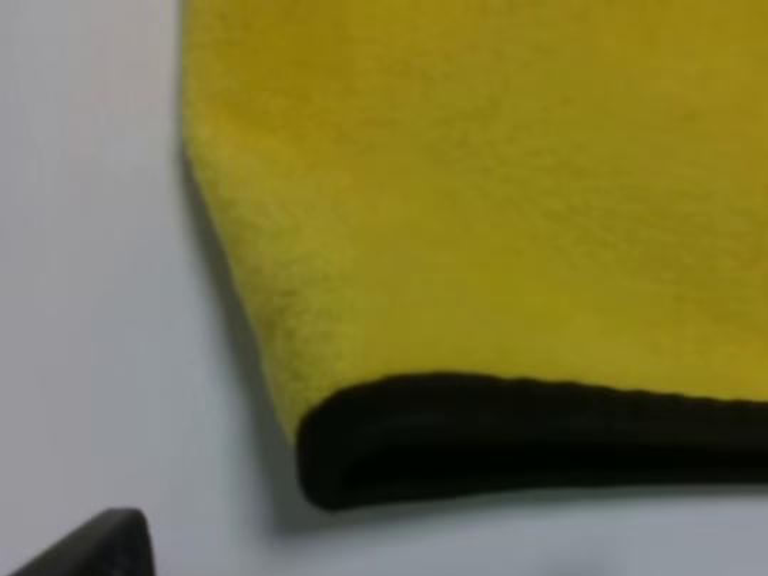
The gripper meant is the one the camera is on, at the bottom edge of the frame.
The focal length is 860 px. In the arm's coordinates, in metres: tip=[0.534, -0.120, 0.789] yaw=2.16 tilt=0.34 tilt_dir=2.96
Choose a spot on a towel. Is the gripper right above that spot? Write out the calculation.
Towel: at (599, 435)
Spot straight below the gripper: (441, 504)
Error right in the image ≈ 0.025 m
Error up in the image ≈ 0.012 m
Image right, in the arm's axes = (cos(yaw), sin(yaw)) = (cos(2.16), sin(2.16)) = (-0.556, 0.831)
Image up, in the arm's axes = (-sin(yaw), cos(yaw)) = (-0.831, -0.556)
Move = error right × image right + error up × image up = 0.025 × (-0.556, 0.831) + 0.012 × (-0.831, -0.556) = (-0.024, 0.014) m
Goal = tip + move = (0.534, -0.120) + (-0.024, 0.014) = (0.510, -0.106) m
Length of the move = √((-0.024)² + 0.014²) = 0.028 m
Lined up (within 0.02 m)? 0.028 ≥ 0.02, so no
